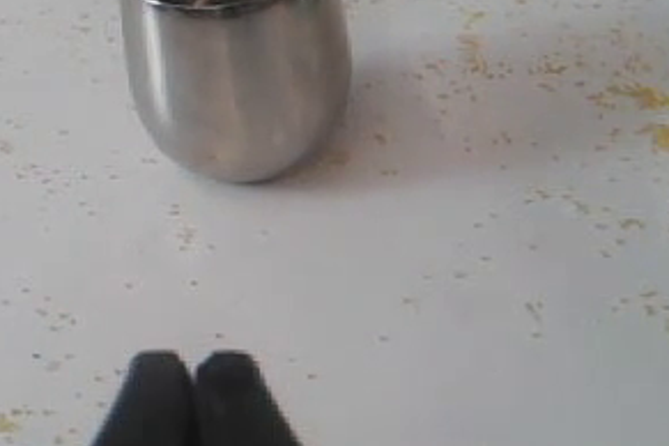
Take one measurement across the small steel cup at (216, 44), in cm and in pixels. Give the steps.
Actual size: about 6.9 cm
Edge pixels: (128, 57), (346, 26)
Size in pixels = sqrt((346 - 128)^2 + (57 - 26)^2) = 220 px
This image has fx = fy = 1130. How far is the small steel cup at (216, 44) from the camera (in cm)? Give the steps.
Distance from the camera = focal length * actual size / size in pixels = 1130 * 6.9 / 220 = 35.4 cm
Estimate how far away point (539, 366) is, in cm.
29.9
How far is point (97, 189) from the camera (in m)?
0.385
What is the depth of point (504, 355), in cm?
30.3
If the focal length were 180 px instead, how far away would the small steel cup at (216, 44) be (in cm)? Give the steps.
Distance from the camera = focal length * actual size / size in pixels = 180 * 6.9 / 220 = 5.6 cm
